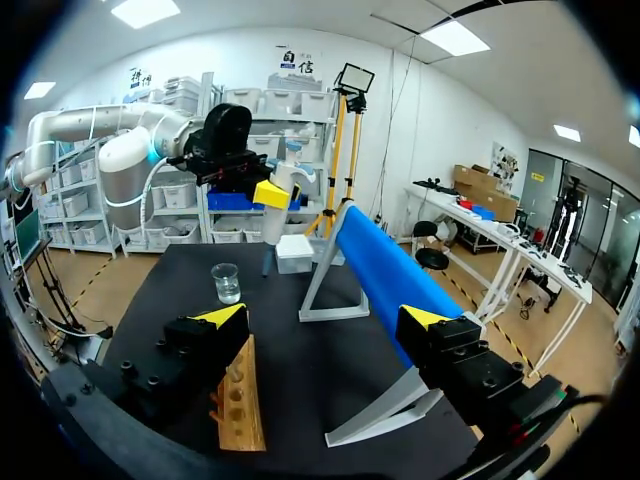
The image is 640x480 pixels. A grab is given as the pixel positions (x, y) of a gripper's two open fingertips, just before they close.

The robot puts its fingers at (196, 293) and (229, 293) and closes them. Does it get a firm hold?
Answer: No

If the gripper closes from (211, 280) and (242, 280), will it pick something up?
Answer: Yes

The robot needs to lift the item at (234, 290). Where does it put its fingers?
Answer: [[209, 283], [243, 277]]

